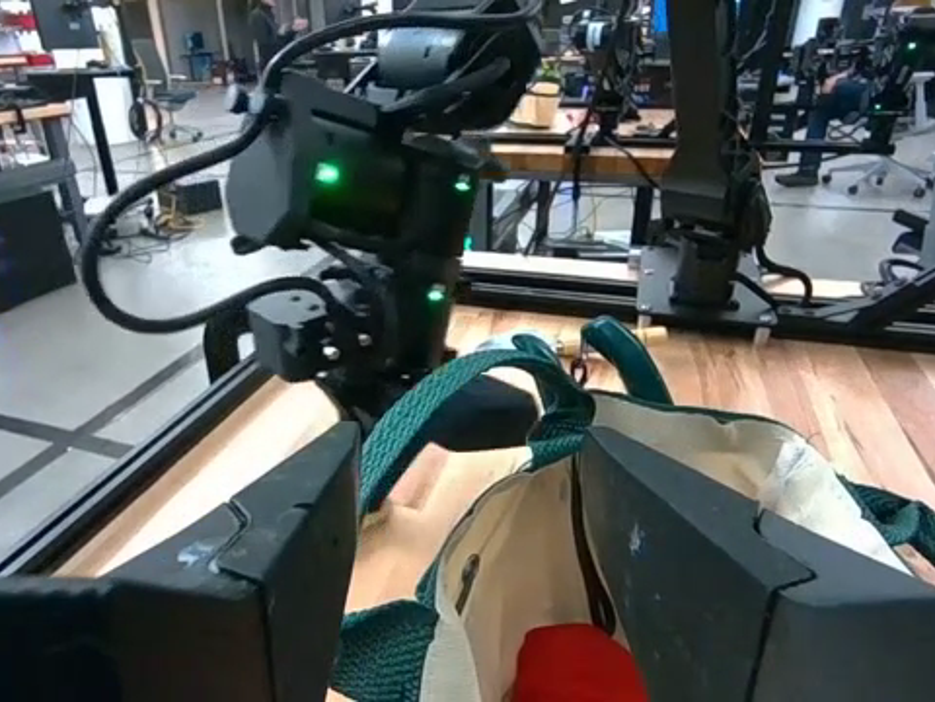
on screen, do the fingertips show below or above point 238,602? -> above
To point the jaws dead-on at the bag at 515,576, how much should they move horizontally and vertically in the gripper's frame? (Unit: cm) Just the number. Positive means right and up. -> [2.8, -11.7]
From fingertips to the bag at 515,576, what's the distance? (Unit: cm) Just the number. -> 16.6
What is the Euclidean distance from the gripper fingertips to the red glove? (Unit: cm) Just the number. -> 18.3
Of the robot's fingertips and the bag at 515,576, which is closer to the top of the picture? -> the robot's fingertips
